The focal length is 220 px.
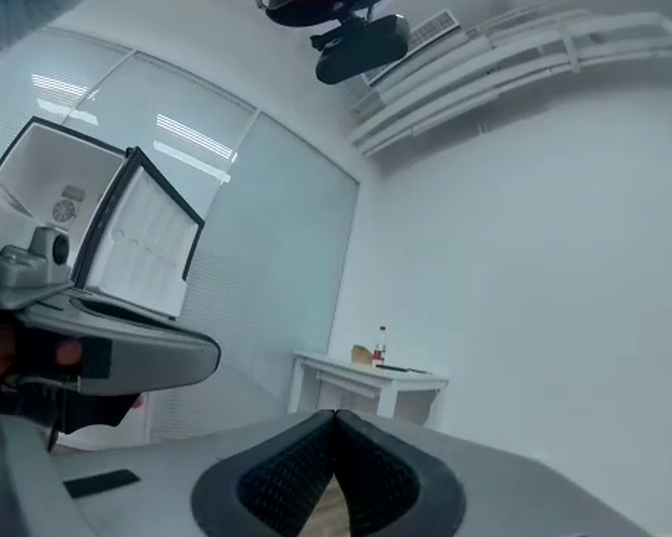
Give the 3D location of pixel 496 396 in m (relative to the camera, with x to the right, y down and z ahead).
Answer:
(0.848, 0.643, 0.882)

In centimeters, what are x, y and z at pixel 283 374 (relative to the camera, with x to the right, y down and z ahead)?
(-35.3, 70.5, 135.0)

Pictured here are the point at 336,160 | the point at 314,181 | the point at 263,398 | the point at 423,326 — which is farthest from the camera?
the point at 336,160

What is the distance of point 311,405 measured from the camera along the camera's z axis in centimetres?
142.6

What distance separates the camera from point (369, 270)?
78.15 inches

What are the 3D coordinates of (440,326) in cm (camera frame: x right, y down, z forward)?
(66.8, 35.4, 129.1)

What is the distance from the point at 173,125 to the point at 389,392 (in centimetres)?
190.0

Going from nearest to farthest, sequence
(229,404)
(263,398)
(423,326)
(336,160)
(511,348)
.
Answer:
(511,348), (229,404), (263,398), (423,326), (336,160)

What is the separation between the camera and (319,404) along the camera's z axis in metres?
1.473

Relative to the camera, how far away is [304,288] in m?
1.566

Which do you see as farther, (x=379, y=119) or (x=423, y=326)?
(x=379, y=119)

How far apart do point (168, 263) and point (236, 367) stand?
2.578 feet

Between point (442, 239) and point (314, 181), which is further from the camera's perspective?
point (314, 181)

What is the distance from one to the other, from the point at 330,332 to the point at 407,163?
70.37 inches

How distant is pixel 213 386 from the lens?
1058 millimetres

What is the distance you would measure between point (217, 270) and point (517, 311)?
66.50 inches

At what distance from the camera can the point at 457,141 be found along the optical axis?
1.718 m

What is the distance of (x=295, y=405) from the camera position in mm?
1278

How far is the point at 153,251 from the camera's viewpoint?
604 millimetres

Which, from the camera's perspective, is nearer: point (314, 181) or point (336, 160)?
point (314, 181)

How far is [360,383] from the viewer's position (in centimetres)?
96.8

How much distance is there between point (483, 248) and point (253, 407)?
5.801ft

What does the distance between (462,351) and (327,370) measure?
2.603ft
